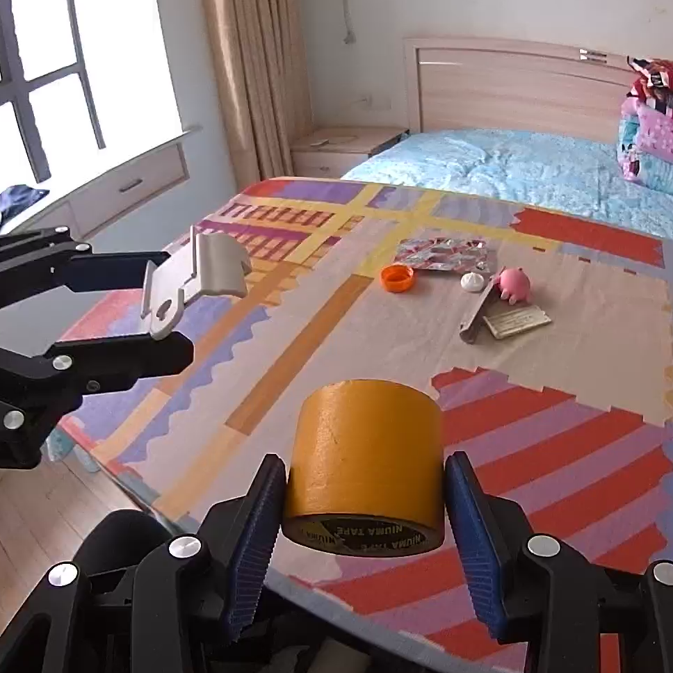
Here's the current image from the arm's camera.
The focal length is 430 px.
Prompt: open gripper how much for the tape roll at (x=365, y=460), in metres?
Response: roughly 0.041 metres

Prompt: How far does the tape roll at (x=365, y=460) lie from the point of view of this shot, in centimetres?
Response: roughly 10.5 centimetres

